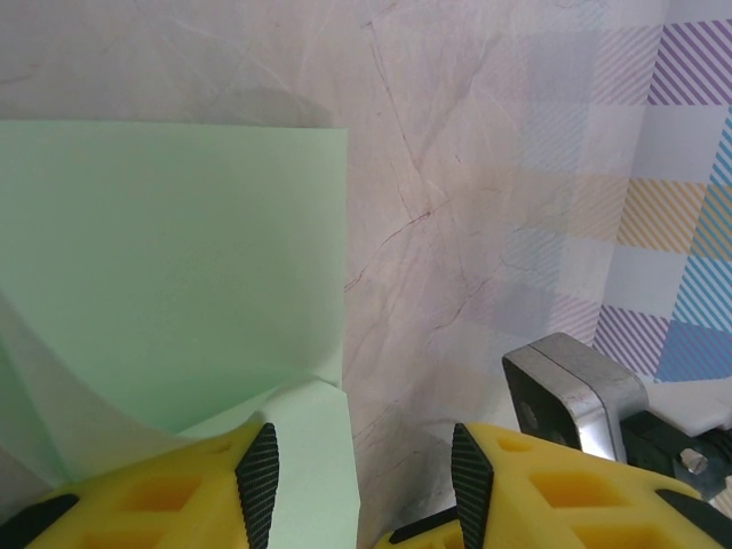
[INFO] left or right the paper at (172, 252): Left.
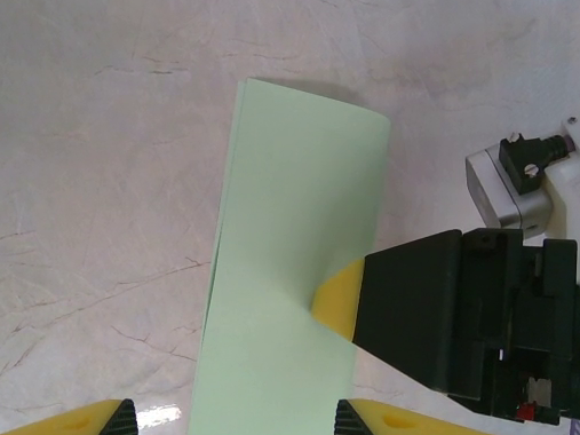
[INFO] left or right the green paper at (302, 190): Right.
